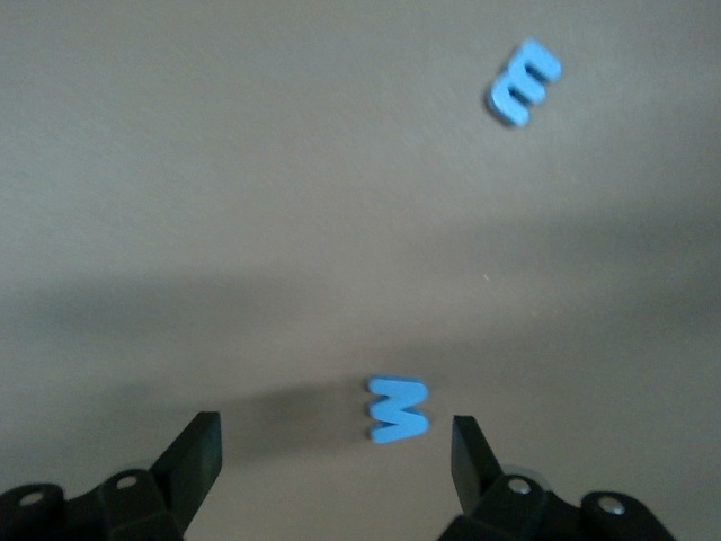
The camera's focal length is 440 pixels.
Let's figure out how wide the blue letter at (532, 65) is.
Probably around 2.3 centimeters.
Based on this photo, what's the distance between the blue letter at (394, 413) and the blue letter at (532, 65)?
Around 19.7 centimeters.
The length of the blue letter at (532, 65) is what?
My estimate is 3.9 centimeters.
